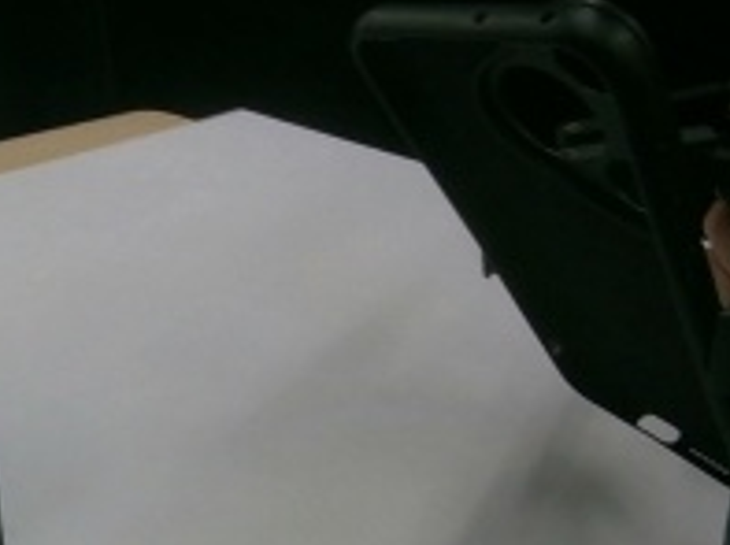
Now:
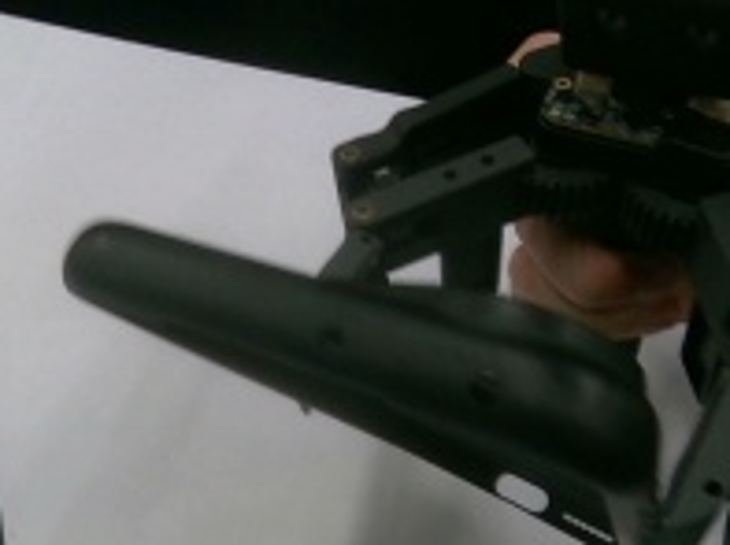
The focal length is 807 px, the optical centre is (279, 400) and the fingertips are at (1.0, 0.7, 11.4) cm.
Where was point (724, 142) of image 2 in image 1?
out of view
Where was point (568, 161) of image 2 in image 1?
out of view
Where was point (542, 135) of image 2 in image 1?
[727, 124]
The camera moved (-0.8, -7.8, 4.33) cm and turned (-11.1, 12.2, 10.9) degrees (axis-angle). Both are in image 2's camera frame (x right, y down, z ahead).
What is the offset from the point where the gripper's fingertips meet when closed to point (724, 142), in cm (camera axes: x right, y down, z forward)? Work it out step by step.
Same point in image 1: out of view, so can't triangulate
Depth ≈ 17.9 cm
Right of the camera ≈ 10.0 cm
Down from the camera ≈ -5.8 cm
Offset = (right, down, depth) − fingertips = (10.0, -5.8, 17.9) − (1.0, 0.7, 11.4) = (9.0, -6.5, 6.5) cm
Is that point where the fingertips would close? no
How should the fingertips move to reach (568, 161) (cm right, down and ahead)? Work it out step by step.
Same point in image 1: out of view, so can't triangulate
Depth ≈ 19.5 cm
Right of the camera = (x − centre x) × depth ÷ focal length = (568 − 279) × 19.5 ÷ 807 = 7.0 cm
Down from the camera = (y − centre y) × depth ÷ focal length = (161 − 400) × 19.5 ÷ 807 = -5.8 cm
Offset = (right, down, depth) − fingertips = (7.0, -5.8, 19.5) − (1.0, 0.7, 11.4) = (6.0, -6.5, 8.1) cm
Is that point where the fingertips would close? no
